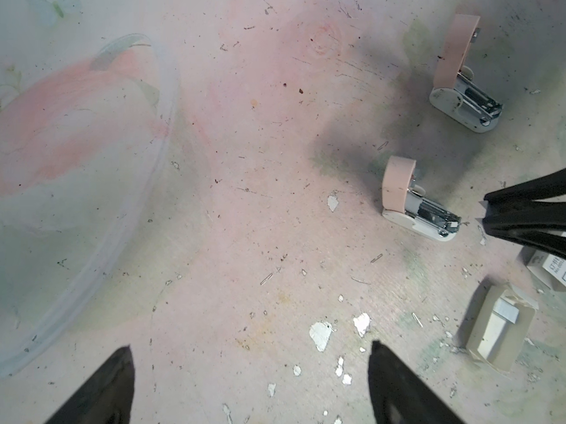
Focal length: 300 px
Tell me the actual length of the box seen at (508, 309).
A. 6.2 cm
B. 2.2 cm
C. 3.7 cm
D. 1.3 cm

A

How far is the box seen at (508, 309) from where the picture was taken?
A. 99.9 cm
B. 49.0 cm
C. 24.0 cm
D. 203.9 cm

C

